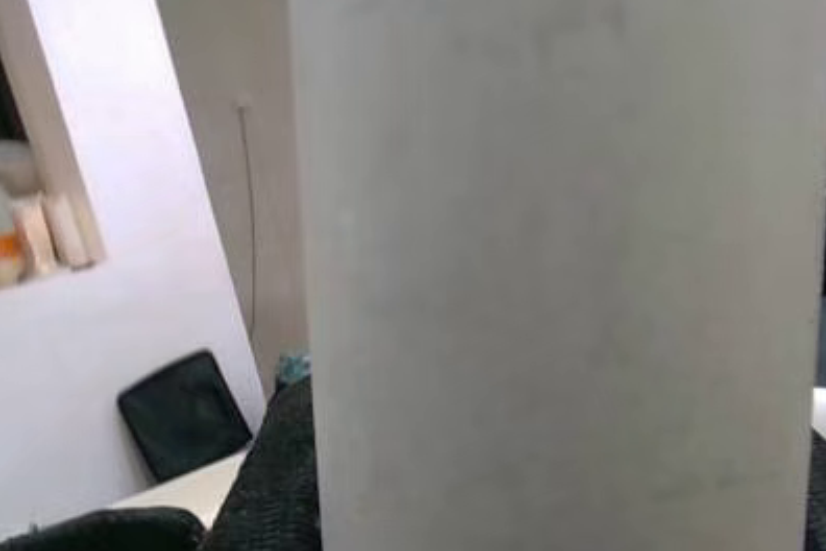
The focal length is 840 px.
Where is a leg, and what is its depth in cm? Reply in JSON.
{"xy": [562, 370], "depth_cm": 5.2}
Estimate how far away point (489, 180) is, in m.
0.053
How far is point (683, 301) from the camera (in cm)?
5.3
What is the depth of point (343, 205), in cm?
5.6
